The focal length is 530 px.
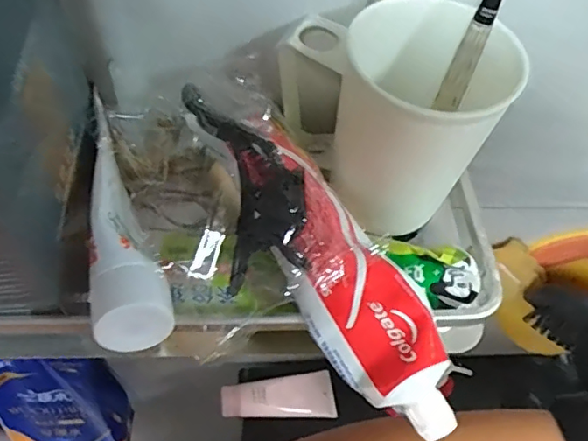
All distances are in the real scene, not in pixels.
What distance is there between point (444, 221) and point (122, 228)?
7.86 inches

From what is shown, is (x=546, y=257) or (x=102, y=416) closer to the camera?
(x=546, y=257)

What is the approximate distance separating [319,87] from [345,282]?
0.442 ft

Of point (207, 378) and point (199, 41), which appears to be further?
point (207, 378)

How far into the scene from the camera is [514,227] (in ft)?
1.543

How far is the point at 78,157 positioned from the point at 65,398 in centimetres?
57.8

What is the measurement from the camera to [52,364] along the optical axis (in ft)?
2.131

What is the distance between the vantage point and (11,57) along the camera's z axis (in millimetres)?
184

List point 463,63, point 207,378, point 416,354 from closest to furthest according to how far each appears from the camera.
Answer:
point 416,354 → point 463,63 → point 207,378

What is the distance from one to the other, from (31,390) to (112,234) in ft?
1.967

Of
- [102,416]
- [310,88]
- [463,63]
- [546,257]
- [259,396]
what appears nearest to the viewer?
[463,63]

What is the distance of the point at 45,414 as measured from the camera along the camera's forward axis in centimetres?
74.3

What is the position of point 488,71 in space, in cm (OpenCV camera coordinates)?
(9.5, -7.3, 26.7)

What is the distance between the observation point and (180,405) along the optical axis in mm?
958

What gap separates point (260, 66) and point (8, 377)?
0.618 m

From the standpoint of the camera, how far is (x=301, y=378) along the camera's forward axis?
71.1 centimetres

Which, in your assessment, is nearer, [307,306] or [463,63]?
[307,306]

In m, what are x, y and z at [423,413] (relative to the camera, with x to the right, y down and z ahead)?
(0.055, 0.083, 0.231)

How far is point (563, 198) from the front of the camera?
434 millimetres

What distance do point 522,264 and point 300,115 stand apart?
259 mm

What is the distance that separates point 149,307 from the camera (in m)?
0.212

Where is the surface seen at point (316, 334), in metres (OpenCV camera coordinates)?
(0.010, 0.052, 0.241)

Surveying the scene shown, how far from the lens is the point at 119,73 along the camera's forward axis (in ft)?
0.870
